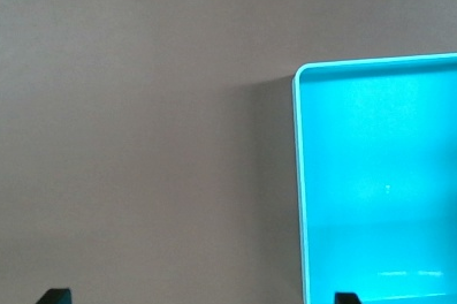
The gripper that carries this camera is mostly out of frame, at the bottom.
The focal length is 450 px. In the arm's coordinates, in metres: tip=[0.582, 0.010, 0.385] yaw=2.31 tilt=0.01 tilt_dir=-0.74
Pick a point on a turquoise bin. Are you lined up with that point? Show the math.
Turquoise bin: at (416, 145)
Where the gripper would land: (227, 153)
Error right in the image ≈ 0.228 m
Error up in the image ≈ 0.005 m
Image right, in the arm's axes = (cos(yaw), sin(yaw)) = (cos(2.31), sin(2.31)) = (-0.674, 0.739)
Image up, in the arm's axes = (-sin(yaw), cos(yaw)) = (-0.739, -0.674)
Move = error right × image right + error up × image up = 0.228 × (-0.674, 0.739) + 0.005 × (-0.739, -0.674) = (-0.157, 0.165) m
New position = tip + move = (0.582, 0.010) + (-0.157, 0.165) = (0.425, 0.175) m
Length of the move = √((-0.157)² + 0.165²) = 0.228 m
Lined up (within 0.02 m)? 0.228 ≥ 0.02, so no
